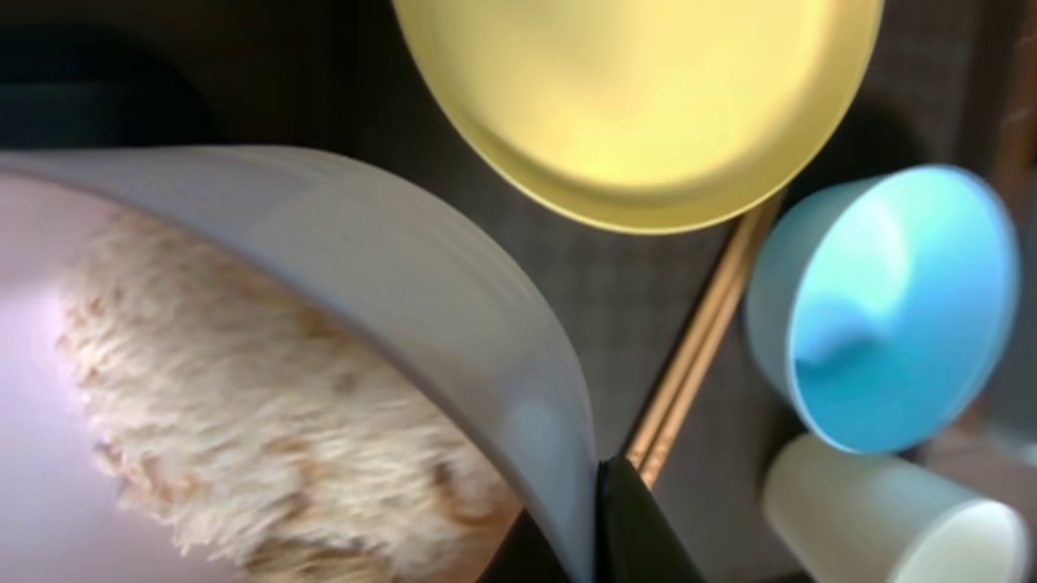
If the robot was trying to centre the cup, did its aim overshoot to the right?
no
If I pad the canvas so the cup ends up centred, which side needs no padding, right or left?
left
